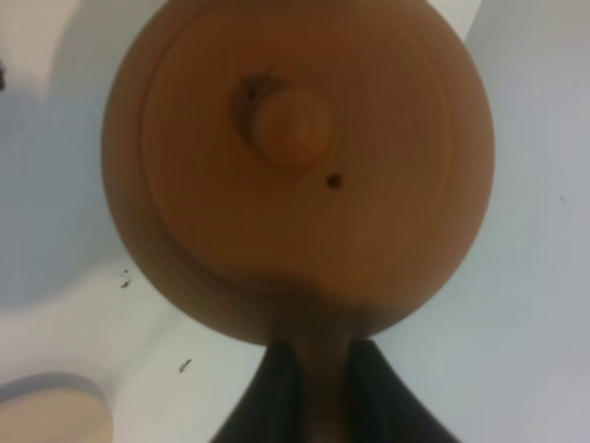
- How far would I have to move to get from point (35, 84) to point (349, 384) in a straight line? (Unit: mm) Digits only.
= 133
- How much farther into the scene does point (534, 64) lie than point (49, 287)? (Unit: mm) Digits only.
= 184
- Estimate the true distance between point (371, 427) and point (410, 417). (Unit: mm) Digits only.
= 6
